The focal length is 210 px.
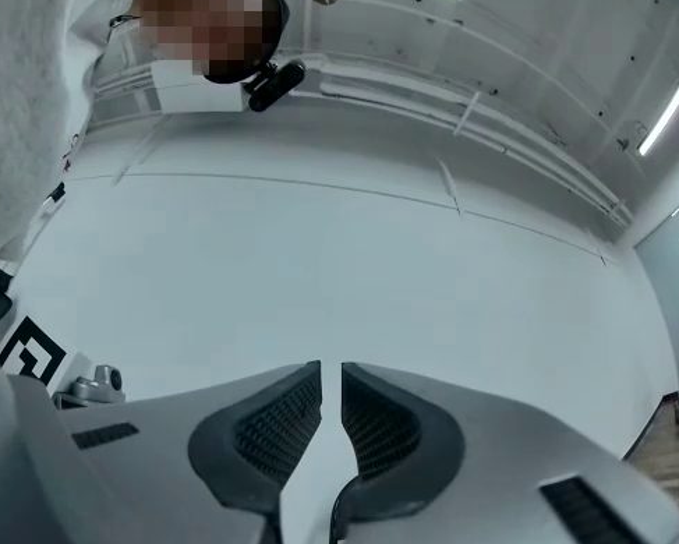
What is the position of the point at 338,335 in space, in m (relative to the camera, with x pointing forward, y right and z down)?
(0.800, -0.004, 0.246)

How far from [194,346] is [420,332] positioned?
0.907 m

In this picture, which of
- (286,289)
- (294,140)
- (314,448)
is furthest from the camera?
(294,140)

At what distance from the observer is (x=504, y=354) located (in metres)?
0.857

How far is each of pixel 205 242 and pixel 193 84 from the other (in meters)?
1.426

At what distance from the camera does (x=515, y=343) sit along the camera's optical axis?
2.928ft

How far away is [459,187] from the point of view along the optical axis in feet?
4.715

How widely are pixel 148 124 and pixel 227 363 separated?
2.365 m

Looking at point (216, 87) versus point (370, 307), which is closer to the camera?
point (370, 307)

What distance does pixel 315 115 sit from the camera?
1.666 metres

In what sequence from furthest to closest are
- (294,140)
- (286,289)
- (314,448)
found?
1. (294,140)
2. (286,289)
3. (314,448)

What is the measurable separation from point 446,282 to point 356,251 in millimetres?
481

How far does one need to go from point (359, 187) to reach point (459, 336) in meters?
0.985

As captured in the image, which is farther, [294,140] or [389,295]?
[294,140]

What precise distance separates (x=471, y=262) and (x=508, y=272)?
290 millimetres

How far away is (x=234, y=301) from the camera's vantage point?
0.789 metres

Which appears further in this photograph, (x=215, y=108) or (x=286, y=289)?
(x=215, y=108)

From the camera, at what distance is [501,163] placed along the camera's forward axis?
1846 millimetres

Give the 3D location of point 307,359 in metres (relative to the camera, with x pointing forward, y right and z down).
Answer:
(0.739, -0.114, 0.321)

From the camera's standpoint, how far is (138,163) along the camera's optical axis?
3.708 ft

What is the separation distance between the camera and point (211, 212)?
3.219 ft

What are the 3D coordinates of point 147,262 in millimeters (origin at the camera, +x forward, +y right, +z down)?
(788, -925, -31)

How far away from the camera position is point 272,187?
1134 mm
